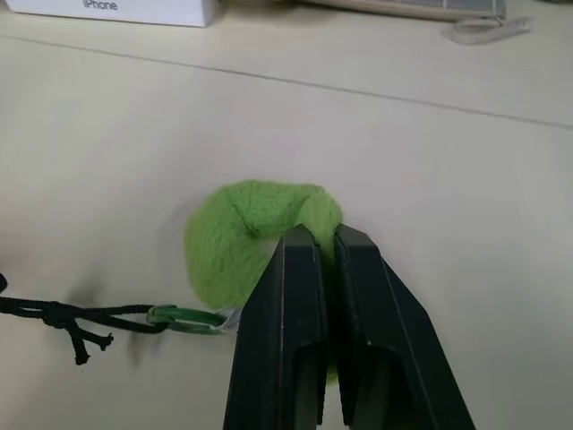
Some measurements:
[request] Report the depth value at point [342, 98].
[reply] 221 millimeters or so.
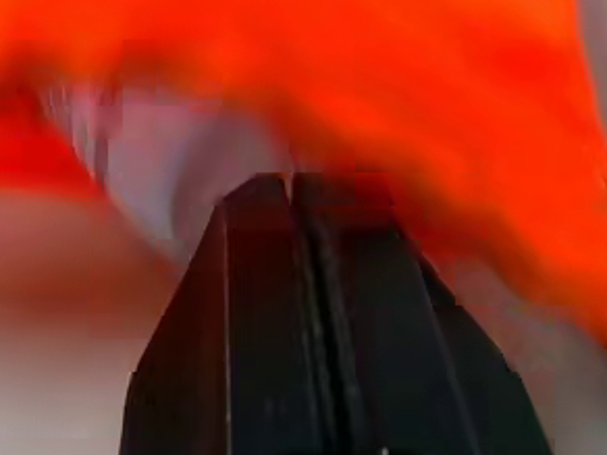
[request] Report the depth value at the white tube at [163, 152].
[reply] 100 millimeters or so.
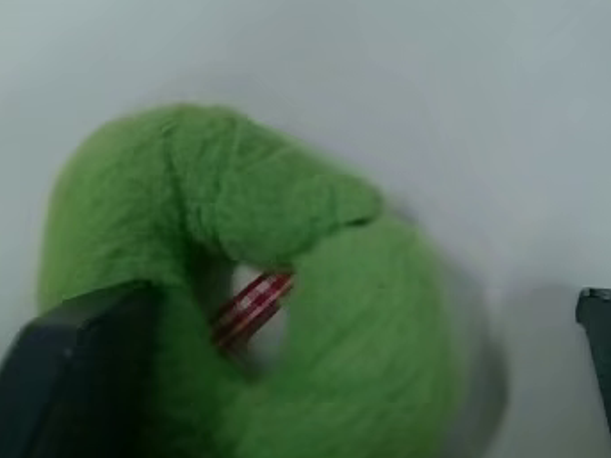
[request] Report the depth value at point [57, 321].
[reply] 74 millimeters or so.
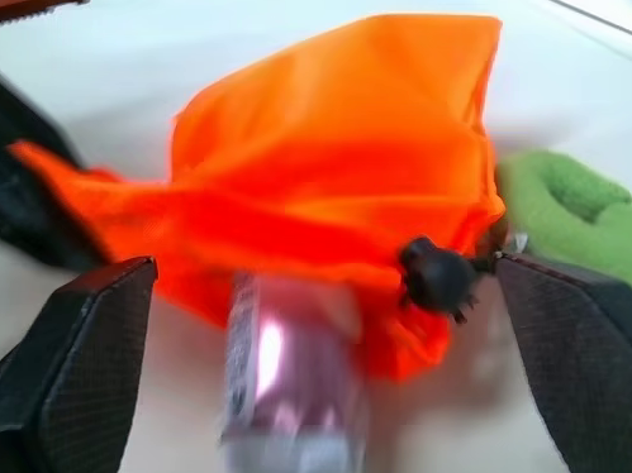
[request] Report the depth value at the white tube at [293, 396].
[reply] 111 millimeters or so.
